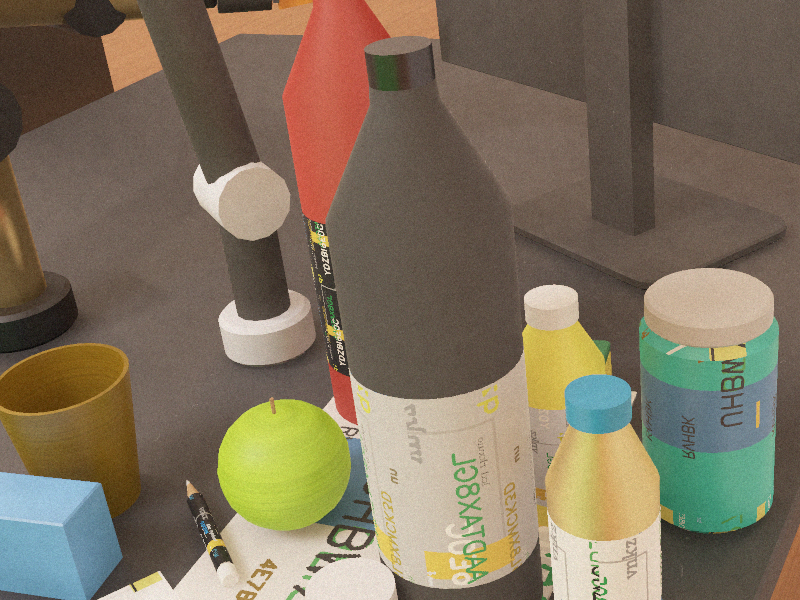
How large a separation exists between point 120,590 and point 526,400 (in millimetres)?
279

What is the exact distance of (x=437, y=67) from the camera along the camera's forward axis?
1.587 metres

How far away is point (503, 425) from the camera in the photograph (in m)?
0.557

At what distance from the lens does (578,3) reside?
3.304ft

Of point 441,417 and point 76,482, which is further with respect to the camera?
point 76,482

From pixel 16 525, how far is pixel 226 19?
4.724 m

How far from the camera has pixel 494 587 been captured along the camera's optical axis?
59.4 cm

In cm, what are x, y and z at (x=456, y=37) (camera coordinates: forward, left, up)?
(118.6, -5.8, 27.0)

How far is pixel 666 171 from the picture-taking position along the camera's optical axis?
115.9 cm

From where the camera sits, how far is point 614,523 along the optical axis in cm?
52.4

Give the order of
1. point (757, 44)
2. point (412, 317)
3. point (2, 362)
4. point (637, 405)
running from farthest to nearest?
point (2, 362)
point (757, 44)
point (637, 405)
point (412, 317)

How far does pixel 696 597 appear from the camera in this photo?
0.623 meters

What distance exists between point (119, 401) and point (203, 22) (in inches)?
10.58

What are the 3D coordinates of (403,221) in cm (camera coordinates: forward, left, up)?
(50.3, -0.2, 3.4)

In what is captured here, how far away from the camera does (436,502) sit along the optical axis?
0.565 meters

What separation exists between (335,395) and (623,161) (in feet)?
1.133

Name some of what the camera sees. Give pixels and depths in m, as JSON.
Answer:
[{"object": "pen", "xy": [212, 538], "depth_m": 0.697}, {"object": "bottle", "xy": [603, 499], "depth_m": 0.521}]

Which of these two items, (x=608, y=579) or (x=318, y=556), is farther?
(x=318, y=556)
